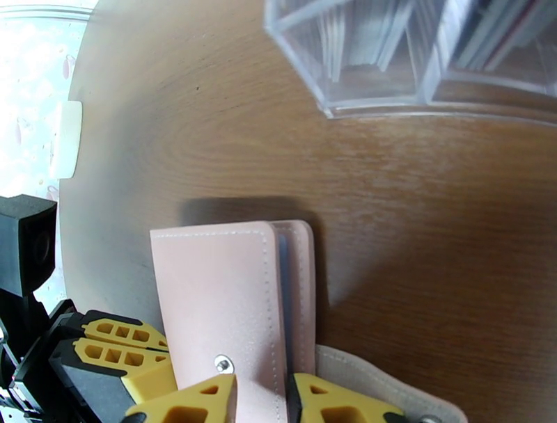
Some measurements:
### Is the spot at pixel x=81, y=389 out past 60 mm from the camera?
Yep

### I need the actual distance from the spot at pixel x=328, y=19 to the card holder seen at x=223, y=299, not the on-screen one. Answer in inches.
As the crow flies, the spot at pixel x=328, y=19 to the card holder seen at x=223, y=299 is 4.0 in.

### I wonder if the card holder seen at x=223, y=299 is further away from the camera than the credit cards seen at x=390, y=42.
Yep

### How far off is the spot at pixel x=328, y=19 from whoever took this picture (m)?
From the lens, the spot at pixel x=328, y=19 is about 0.077 m away.

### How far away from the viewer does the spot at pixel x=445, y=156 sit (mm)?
Measured from the camera, the spot at pixel x=445, y=156 is 64 mm away.

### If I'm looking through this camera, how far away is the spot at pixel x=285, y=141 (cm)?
The spot at pixel x=285, y=141 sits 9.6 cm from the camera.

